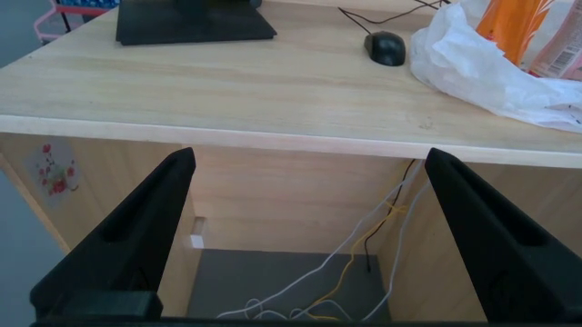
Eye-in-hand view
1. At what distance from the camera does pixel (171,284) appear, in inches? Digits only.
33.8
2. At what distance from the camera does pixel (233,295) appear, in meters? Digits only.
1.072
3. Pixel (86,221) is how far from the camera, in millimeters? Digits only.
469
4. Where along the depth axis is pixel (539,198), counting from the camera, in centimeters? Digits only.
50.8
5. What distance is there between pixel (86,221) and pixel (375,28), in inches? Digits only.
23.0
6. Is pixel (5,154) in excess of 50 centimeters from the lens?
no
